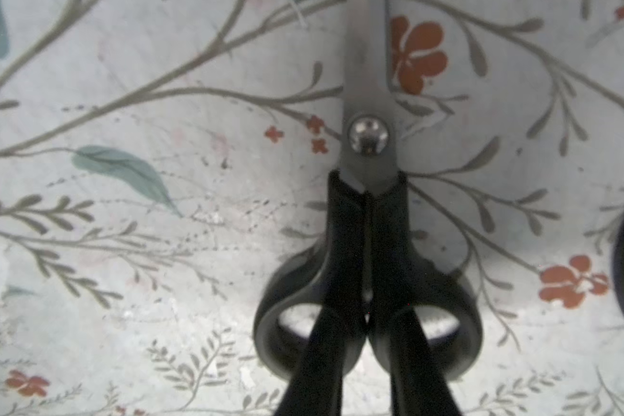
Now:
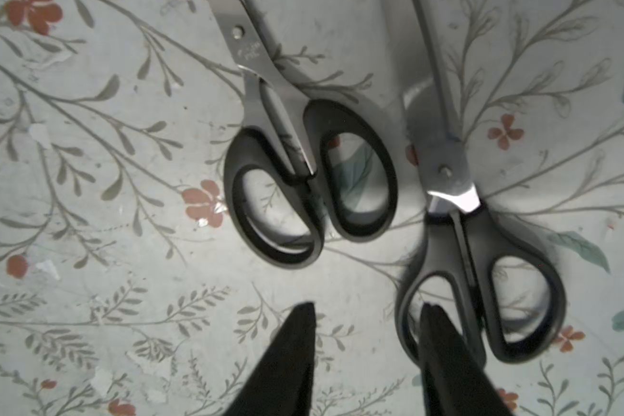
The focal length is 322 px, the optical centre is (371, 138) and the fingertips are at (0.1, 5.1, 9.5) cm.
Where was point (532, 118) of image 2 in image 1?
out of view
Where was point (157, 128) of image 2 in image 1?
[532, 198]
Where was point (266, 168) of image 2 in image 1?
out of view
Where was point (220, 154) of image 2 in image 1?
[608, 223]
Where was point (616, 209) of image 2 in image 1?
out of view
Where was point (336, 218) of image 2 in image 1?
out of view
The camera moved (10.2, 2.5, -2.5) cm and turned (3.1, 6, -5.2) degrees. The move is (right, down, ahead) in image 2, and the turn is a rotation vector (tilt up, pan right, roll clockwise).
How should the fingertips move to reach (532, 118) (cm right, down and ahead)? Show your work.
In image 1: out of view, so can't triangulate
Estimated depth: about 11.3 cm
Right of the camera = (x - centre x) * depth / focal length = (532 - 371) * 11.3 / 322 = 5.7 cm
Down from the camera = (y - centre y) * depth / focal length = (118 - 138) * 11.3 / 322 = -0.7 cm
From the fingertips = (right, down, depth) - fingertips = (5.7, -0.7, 11.3) - (0.1, 5.1, 9.5) = (5.6, -5.8, 1.8) cm
Would the fingertips close on that exact spot? no
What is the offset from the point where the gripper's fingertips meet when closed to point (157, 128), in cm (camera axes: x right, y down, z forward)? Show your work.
In image 1: (532, 198)
Lens distortion: small
Corrected for the turn = (532, 198) rotated by (-3.1, -6, 5.2) degrees = (487, 226)
Disparity in x = 487 - 157 = 330 px
Pixels from centre = 487 - 371 = 116 px
Depth = (focal length * move right - pixels from centre * move ahead) / disparity = (322 * 10.2 - 116 * (-2.5)) / 330 = (3284.4 - (-290)) / 330 = 3574.4 / 330 = 10.8 cm
Right of the camera = (x - centre x) * depth / focal length = (157 - 371) * 10.8 / 322 = -7.2 cm
Down from the camera = (y - centre y) * depth / focal length = (128 - 138) * 10.8 / 322 = -0.3 cm
From the fingertips = (right, down, depth) - fingertips = (-7.2, -0.3, 10.8) - (0.1, 5.1, 9.5) = (-7.3, -5.4, 1.3) cm
Would the fingertips close on that exact spot? no
